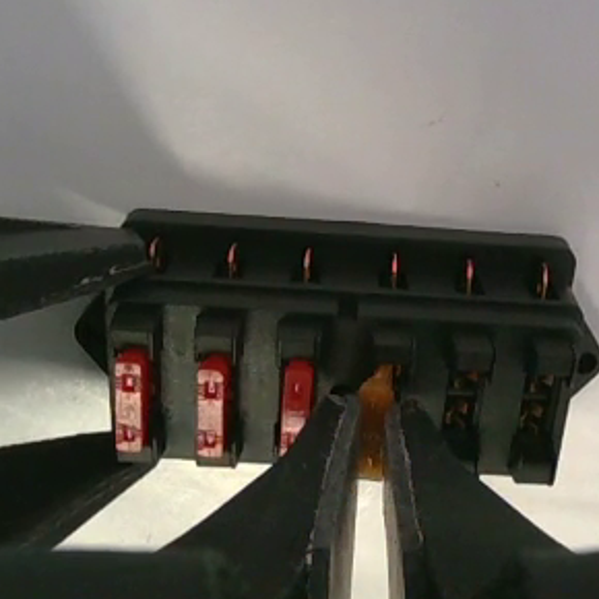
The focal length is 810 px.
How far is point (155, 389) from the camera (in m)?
0.155
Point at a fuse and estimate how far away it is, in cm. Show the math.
Position in the image: (129, 364)
Edges: (133, 348), (133, 453)
Size in the image = 453 - 348 = 105 px
Actual size ~ 2.1 cm
Distance = focal length * actual size / size in the image = 810 * 2.1 / 105 = 16.2 cm
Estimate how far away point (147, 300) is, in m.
0.152
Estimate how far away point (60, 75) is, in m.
0.159
